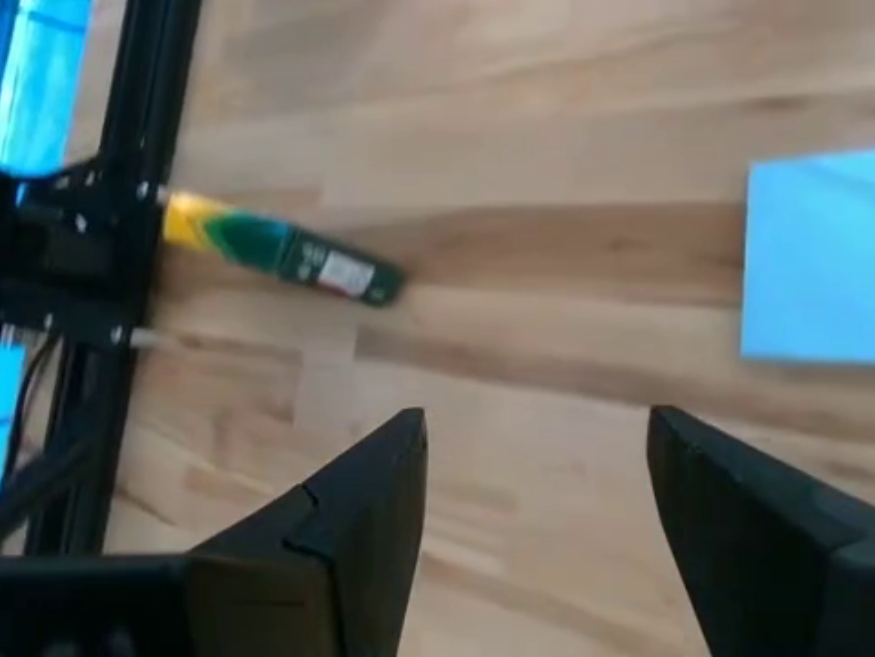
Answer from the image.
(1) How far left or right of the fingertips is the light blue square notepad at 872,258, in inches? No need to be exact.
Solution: 5 right
